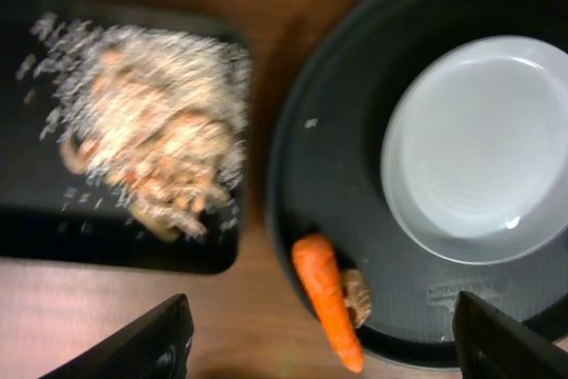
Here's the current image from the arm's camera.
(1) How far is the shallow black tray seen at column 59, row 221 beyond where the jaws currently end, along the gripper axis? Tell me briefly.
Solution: Around 17.3 cm to go.
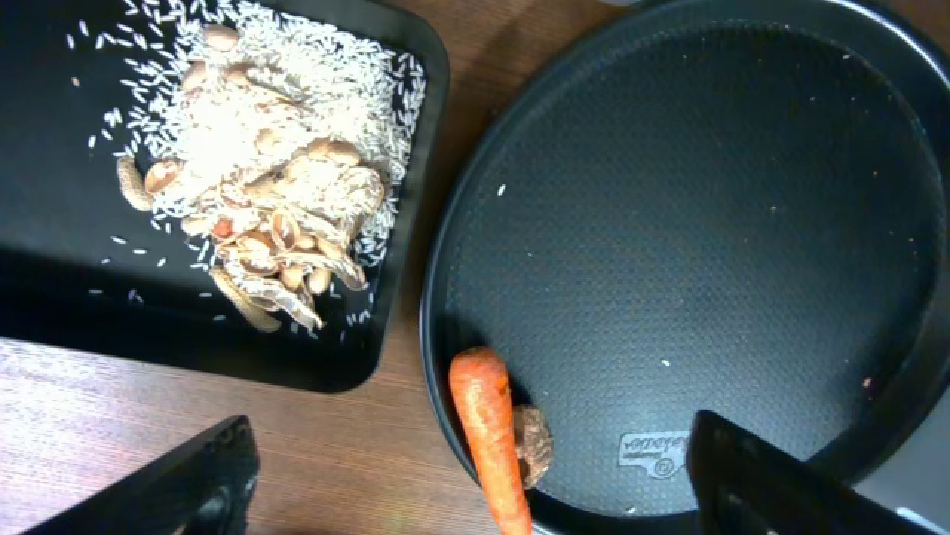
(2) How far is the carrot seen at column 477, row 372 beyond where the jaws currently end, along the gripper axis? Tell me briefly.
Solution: Around 14.2 cm to go.
